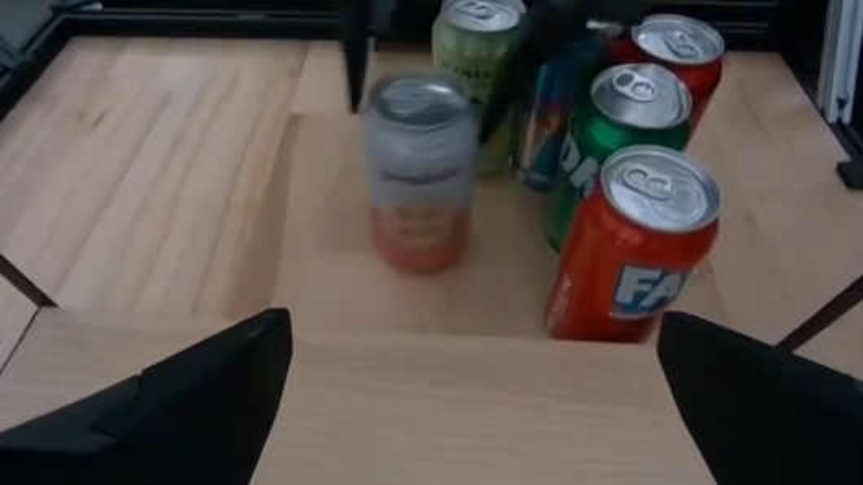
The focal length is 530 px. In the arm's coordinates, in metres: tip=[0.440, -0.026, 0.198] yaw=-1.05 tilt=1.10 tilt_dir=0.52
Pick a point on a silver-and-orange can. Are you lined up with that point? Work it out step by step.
Silver-and-orange can: pixel (420, 176)
Going straight down, the gripper lands: below the picture
Gap right in the picture: about -0.017 m
Gap up in the picture: about 0.164 m
Picture right, in the arm's axes = (cos(yaw), sin(yaw)) = (cos(-1.05), sin(-1.05)) = (0.498, -0.867)
Picture up, in the arm's axes = (-sin(yaw), cos(yaw)) = (0.867, 0.498)
Move = gap right * picture right + gap up * picture up = -0.017 * (0.498, -0.867) + 0.164 * (0.867, 0.498) = (0.134, 0.096) m
Goal = tip + move = (0.440, -0.026) + (0.134, 0.096) = (0.574, 0.070) m
Distance to move = sqrt(0.134^2 + 0.096^2) = 0.165 m
Lined up (within 0.02 m)? 0.165 >= 0.02, so no
